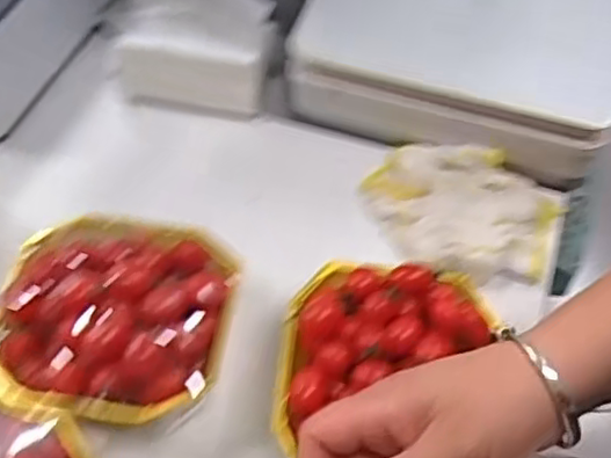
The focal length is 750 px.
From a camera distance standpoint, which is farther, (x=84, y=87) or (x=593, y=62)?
(x=593, y=62)

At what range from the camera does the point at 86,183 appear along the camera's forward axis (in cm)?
65.2

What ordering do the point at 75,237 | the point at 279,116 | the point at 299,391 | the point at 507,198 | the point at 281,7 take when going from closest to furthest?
the point at 299,391, the point at 75,237, the point at 507,198, the point at 279,116, the point at 281,7

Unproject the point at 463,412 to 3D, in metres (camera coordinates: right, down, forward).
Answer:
(0.065, 0.075, 0.310)

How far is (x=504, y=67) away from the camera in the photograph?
0.76 m

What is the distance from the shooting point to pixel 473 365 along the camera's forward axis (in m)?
0.33

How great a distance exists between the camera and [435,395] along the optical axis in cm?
32.2

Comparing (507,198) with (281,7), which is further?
(281,7)

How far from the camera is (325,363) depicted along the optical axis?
1.554ft

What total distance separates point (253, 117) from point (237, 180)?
0.06 metres

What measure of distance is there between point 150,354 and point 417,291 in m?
0.18

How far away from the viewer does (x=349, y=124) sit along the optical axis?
25.13 inches

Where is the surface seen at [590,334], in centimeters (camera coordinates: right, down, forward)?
(12.6, 4.7, 33.2)

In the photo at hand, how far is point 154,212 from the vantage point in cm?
66.8

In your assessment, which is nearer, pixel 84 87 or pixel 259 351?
pixel 259 351

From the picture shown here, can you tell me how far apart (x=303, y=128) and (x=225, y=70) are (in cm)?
8.2

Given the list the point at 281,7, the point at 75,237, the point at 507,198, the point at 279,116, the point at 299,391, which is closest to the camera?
the point at 299,391

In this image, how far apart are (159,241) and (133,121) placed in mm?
171

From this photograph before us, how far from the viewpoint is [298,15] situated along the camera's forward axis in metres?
0.73

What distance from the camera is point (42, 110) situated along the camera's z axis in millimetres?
640

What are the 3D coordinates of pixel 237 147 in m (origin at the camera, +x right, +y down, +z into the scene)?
(-0.060, -0.071, 0.659)

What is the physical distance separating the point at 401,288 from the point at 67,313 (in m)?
0.22

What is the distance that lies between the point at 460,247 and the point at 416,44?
26.9cm
